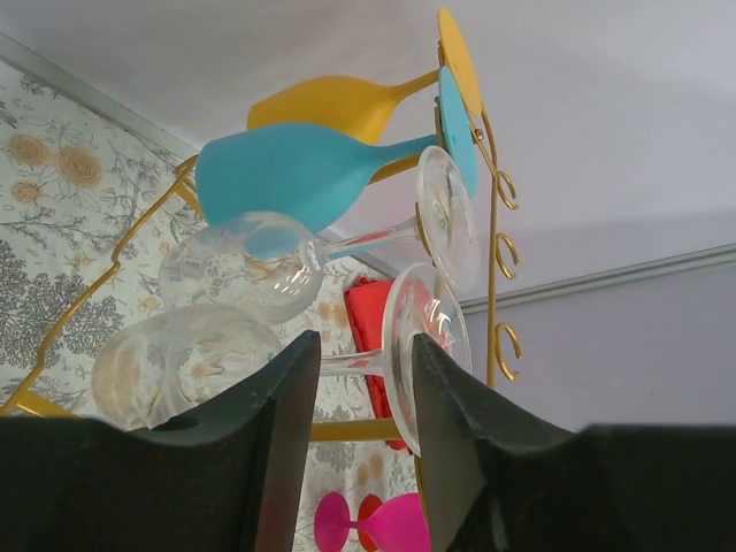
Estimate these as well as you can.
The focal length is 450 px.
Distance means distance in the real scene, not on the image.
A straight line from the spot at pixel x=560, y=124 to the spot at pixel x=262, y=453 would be 55.5 cm long.
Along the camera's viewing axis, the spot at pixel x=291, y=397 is 9.4 cm out.
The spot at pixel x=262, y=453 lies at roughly 7.0 cm from the camera.
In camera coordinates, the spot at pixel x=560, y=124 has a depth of 52.3 cm.
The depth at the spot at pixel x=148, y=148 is 48.4 cm.
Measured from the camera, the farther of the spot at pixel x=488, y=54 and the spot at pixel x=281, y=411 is the spot at pixel x=488, y=54.
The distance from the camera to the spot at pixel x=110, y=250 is 42.3 cm.
